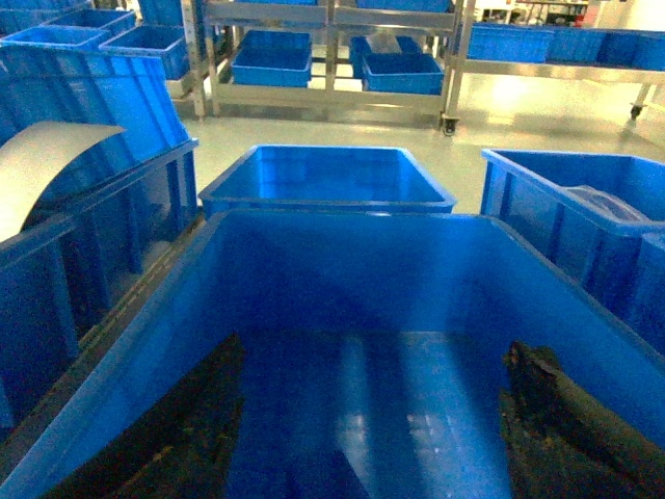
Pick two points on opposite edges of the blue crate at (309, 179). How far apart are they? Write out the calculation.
Real span ≈ 32.1 cm
Edge pixels: (213, 182), (431, 177)
Span in the image = sqrt((431 - 213)^2 + (182 - 177)^2) = 218 px
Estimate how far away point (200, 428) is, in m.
0.075
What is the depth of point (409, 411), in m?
0.416
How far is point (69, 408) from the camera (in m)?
0.193
